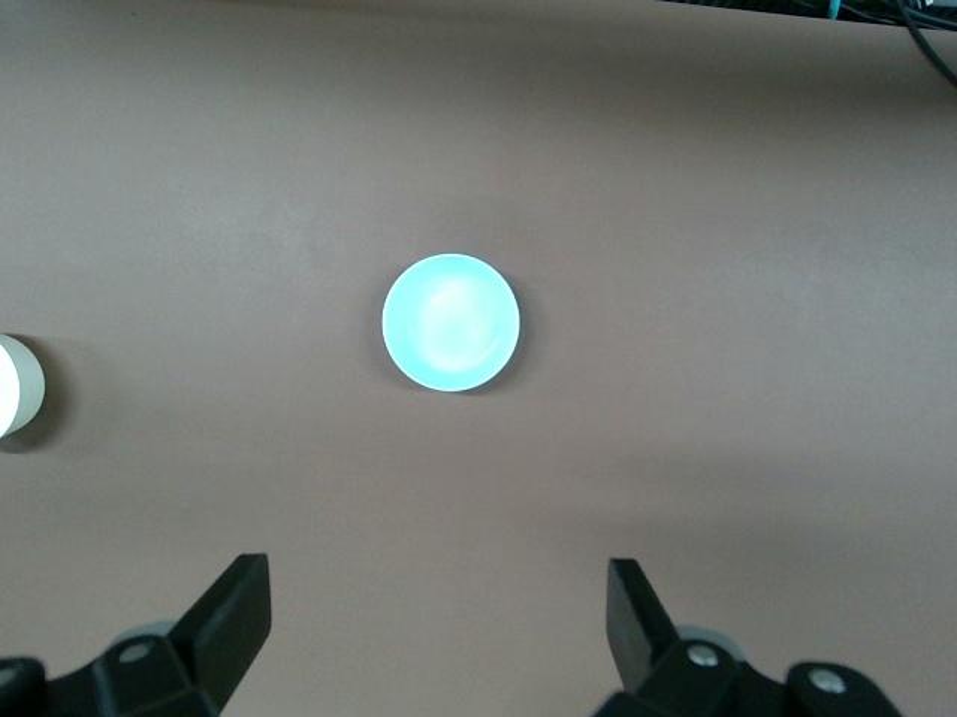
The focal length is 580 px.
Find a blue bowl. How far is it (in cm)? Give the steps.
Location: (450, 312)
Opposite edges: (383, 322), (519, 322)
Apparent size = 519 - 383 = 136 px
Actual size ≈ 12.3 cm
Distance = focal length * actual size / apparent size = 580 * 12.3 / 136 = 52.5 cm
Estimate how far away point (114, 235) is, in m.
0.559
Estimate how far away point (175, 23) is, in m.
0.549
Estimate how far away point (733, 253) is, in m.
0.538
